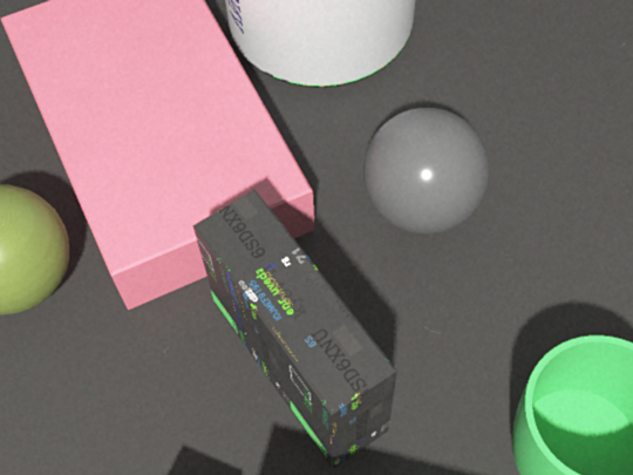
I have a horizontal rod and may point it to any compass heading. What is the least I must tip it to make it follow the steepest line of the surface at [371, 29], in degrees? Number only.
90
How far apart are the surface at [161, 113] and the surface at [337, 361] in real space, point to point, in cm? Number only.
12
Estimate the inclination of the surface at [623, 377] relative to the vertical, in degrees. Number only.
3
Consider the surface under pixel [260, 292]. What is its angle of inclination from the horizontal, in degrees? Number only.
0
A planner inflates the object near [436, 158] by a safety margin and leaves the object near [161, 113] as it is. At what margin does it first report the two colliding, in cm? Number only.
2
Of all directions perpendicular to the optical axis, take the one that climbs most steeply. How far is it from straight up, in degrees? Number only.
61
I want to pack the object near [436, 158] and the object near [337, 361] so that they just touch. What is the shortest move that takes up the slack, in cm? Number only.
4
